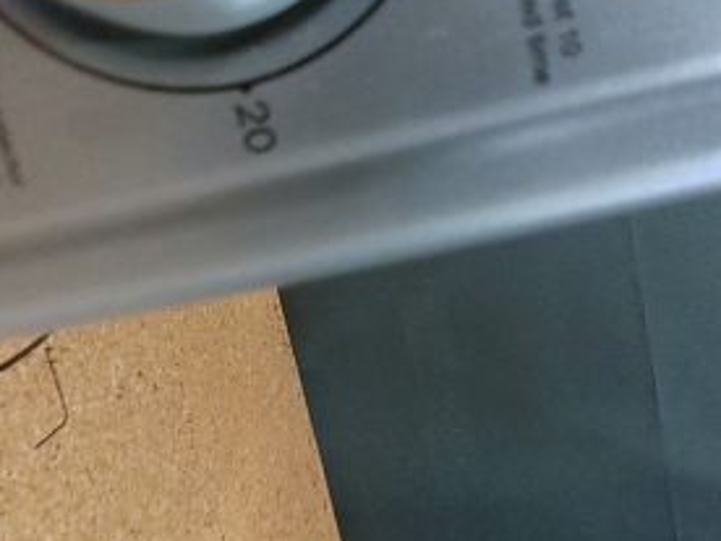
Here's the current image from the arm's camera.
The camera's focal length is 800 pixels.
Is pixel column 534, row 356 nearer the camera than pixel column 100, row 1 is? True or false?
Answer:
False
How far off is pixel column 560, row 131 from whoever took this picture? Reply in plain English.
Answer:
The image puts pixel column 560, row 131 at a depth of 6.5 centimetres.
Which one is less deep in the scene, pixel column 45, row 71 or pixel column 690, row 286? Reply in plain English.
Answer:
Weighing pixel column 45, row 71 against pixel column 690, row 286 for camera distance, the nearer is pixel column 45, row 71.
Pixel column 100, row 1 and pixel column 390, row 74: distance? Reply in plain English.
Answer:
The distance from pixel column 100, row 1 to pixel column 390, row 74 is 2.3 centimetres.
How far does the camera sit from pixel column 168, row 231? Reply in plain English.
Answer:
Measured from the camera, pixel column 168, row 231 is 6.9 centimetres away.
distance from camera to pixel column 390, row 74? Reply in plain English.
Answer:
Pixel column 390, row 74 lies at roughly 6.4 centimetres from the camera.
